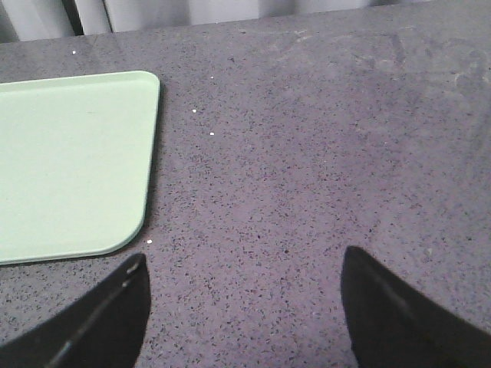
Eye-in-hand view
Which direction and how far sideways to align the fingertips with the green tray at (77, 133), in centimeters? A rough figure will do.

left by 19 centimeters

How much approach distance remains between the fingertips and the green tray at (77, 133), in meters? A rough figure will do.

about 0.31 meters

